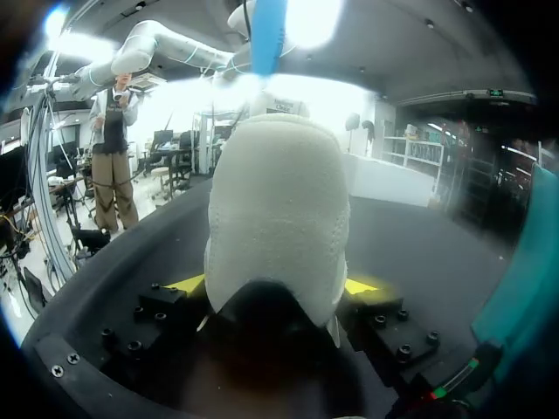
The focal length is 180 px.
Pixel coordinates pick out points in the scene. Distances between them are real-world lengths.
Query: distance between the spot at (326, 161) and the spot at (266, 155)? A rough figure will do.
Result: 24 mm
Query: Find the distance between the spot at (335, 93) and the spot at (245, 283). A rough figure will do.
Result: 5220 mm
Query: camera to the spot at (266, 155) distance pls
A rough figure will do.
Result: 67 mm
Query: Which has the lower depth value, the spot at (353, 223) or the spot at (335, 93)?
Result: the spot at (353, 223)
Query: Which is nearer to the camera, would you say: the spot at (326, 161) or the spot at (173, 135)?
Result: the spot at (326, 161)
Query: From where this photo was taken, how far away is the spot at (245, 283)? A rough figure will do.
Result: 69 mm
